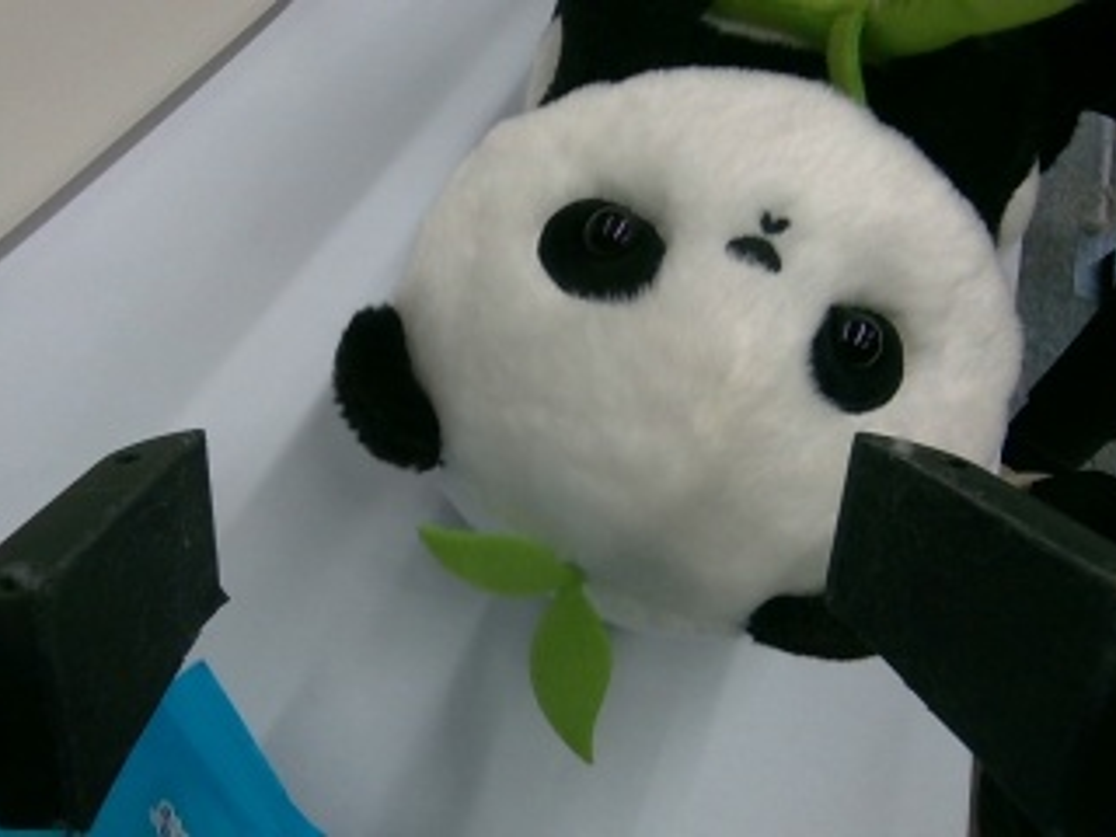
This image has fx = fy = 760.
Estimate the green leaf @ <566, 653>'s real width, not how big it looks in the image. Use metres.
around 0.016 m
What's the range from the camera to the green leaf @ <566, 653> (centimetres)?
around 15.6 cm
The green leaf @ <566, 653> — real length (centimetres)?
around 3.2 cm
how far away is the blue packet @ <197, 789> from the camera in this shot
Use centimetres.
around 14.4 cm
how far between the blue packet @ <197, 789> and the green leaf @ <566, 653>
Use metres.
around 0.077 m
